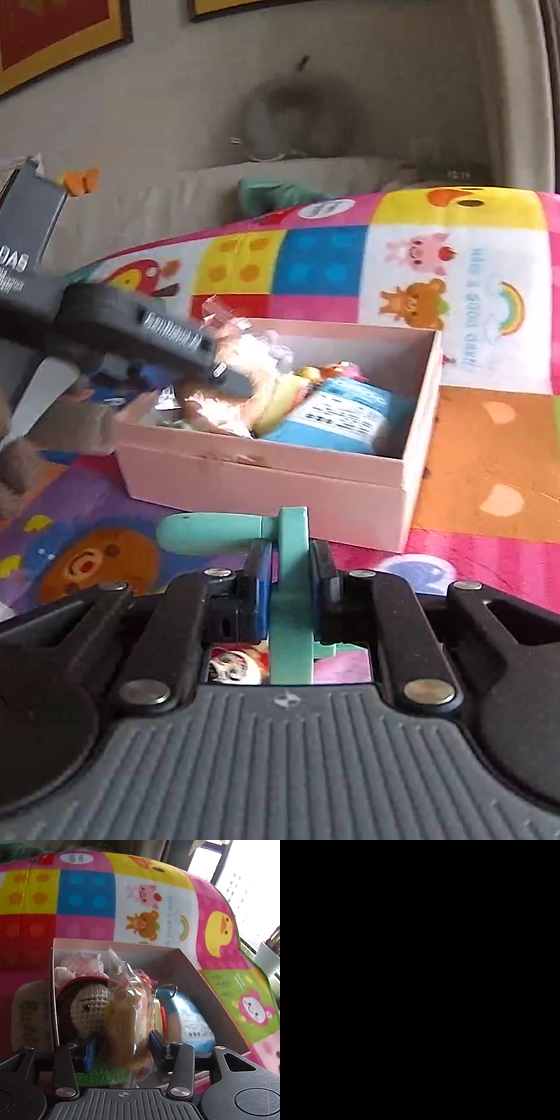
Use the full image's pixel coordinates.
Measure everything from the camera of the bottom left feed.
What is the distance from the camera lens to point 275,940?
1.430 meters

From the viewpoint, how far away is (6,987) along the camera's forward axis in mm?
218

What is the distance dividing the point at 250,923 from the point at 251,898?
1.022 ft

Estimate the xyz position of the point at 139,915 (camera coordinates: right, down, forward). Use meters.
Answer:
(0.001, -0.117, 0.339)

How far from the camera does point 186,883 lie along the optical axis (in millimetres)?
405

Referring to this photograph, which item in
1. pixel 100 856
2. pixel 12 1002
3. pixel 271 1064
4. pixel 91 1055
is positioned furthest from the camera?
pixel 100 856

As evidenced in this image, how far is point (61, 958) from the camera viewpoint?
23.3cm

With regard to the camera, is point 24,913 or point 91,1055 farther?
point 24,913

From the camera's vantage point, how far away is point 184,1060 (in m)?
0.083

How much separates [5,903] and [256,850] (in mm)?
2671

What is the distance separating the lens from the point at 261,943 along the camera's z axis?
4.982 ft

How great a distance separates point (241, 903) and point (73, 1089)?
266.8 centimetres

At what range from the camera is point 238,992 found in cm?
39.6

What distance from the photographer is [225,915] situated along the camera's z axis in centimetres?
45.8

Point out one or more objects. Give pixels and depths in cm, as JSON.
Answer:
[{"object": "wrapped bread roll", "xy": [129, 1014], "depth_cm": 12.2}, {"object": "crochet doll", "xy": [88, 1006], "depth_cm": 16.8}, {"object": "blue packet", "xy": [189, 1019], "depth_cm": 19.9}, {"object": "pink box", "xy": [221, 1009], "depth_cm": 22.6}]

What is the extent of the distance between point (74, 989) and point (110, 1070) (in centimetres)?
8.8

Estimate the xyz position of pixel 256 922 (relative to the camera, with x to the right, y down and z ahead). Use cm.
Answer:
(144.0, -71.2, 201.5)

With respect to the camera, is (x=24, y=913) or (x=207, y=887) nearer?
(x=24, y=913)
